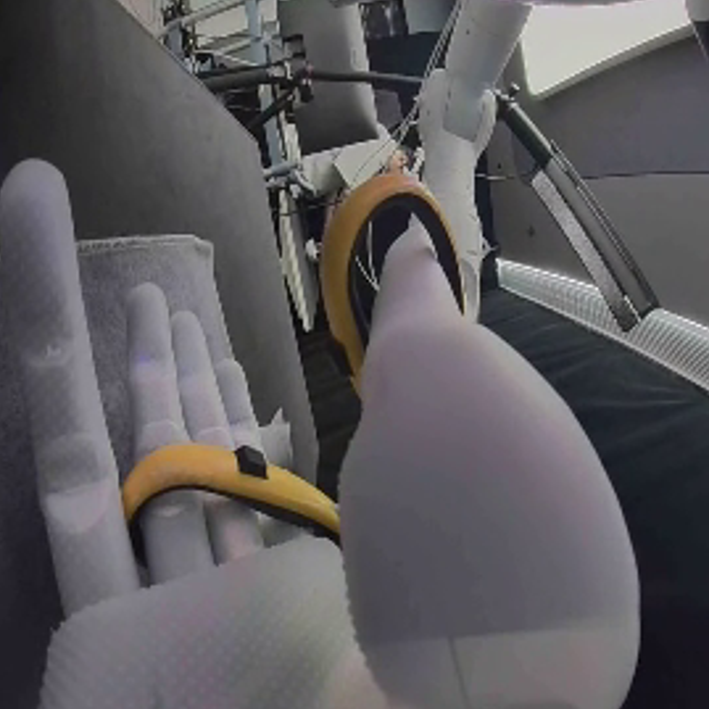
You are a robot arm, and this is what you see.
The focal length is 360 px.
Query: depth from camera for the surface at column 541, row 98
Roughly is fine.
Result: The camera sees the surface at column 541, row 98 at a depth of 6 feet.
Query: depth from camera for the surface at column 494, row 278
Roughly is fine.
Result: The camera sees the surface at column 494, row 278 at a depth of 10 feet.
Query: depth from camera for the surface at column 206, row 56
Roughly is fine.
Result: The camera sees the surface at column 206, row 56 at a depth of 4 feet.
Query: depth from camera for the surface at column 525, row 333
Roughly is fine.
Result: The camera sees the surface at column 525, row 333 at a depth of 7 feet.
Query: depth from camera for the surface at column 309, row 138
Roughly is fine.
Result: The camera sees the surface at column 309, row 138 at a depth of 5 feet.
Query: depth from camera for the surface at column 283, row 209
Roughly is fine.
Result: The camera sees the surface at column 283, row 209 at a depth of 6 feet.
